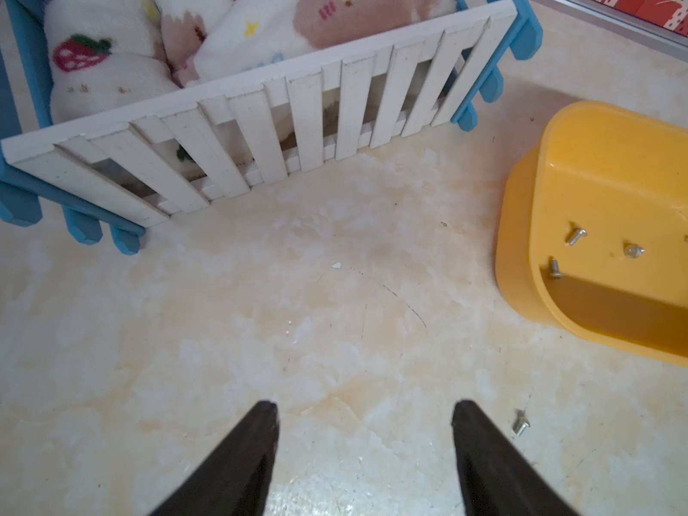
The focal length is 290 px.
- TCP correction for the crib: left by 0.15 m, then up by 0.06 m
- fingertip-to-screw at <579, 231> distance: 0.26 m
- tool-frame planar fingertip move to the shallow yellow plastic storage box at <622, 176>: right by 0.24 m, then up by 0.03 m
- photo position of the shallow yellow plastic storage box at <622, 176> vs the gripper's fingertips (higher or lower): higher
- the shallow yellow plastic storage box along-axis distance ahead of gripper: 0.21 m
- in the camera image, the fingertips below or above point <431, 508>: above
